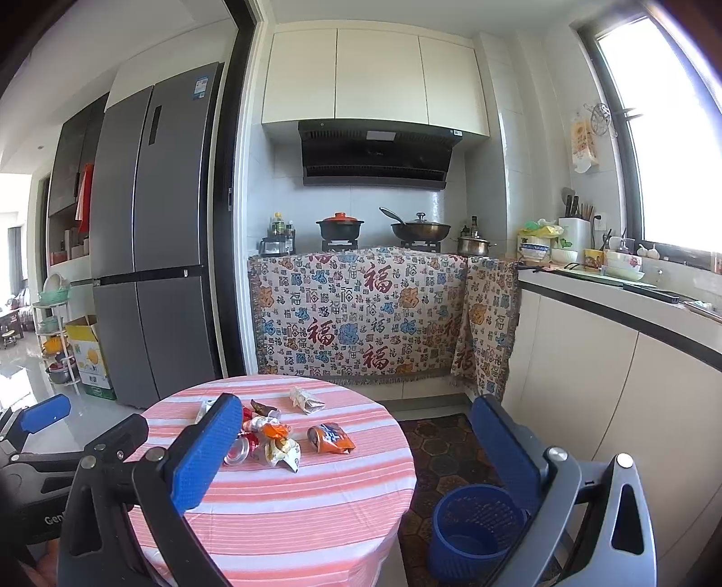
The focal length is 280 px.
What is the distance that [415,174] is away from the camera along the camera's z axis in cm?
160.4

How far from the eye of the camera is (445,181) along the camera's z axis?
162.4 cm

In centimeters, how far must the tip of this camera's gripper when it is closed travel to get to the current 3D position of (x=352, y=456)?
46.4

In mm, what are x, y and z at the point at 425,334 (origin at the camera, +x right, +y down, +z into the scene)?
(332, 105, 1296)

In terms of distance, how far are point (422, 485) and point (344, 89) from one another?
77.95 inches

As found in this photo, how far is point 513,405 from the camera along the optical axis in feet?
3.083

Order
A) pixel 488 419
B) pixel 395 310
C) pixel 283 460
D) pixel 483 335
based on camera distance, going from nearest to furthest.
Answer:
pixel 488 419 < pixel 283 460 < pixel 483 335 < pixel 395 310

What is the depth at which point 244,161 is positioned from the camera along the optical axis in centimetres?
103.6

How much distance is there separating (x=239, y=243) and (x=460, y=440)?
1.365m

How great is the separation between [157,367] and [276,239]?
955 mm

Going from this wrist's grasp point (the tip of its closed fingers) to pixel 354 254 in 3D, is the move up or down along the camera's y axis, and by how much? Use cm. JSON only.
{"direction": "up", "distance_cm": 28.8}

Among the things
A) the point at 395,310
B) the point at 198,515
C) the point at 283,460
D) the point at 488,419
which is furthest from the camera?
the point at 395,310

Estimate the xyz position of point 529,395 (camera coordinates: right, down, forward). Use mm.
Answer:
(636, 305, 842)

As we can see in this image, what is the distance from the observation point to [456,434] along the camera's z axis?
4.019 ft

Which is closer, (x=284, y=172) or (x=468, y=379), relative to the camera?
(x=468, y=379)

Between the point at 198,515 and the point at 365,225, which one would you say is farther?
the point at 365,225

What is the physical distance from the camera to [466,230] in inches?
62.38

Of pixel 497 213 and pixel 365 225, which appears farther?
pixel 365 225

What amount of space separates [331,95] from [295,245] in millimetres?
979

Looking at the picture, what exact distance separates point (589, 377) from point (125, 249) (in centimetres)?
196.7

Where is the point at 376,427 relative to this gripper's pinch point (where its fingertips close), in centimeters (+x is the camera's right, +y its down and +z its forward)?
(4.6, 23.5, 48.6)

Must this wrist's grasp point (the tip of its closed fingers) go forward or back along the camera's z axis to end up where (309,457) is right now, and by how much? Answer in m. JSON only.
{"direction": "forward", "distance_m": 0.378}

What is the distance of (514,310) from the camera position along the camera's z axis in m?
0.949

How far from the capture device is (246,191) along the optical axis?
1.101 meters

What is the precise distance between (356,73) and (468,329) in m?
1.551

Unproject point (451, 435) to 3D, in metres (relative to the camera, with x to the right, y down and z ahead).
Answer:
(0.471, 0.606, 1.225)

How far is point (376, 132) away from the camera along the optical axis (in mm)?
1348
